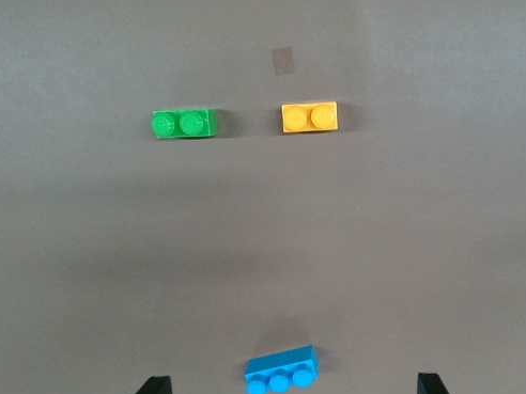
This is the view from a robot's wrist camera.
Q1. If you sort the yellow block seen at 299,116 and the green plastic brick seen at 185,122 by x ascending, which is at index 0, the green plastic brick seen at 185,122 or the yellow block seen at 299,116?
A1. The green plastic brick

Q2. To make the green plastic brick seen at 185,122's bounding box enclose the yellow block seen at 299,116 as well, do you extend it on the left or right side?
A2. Right

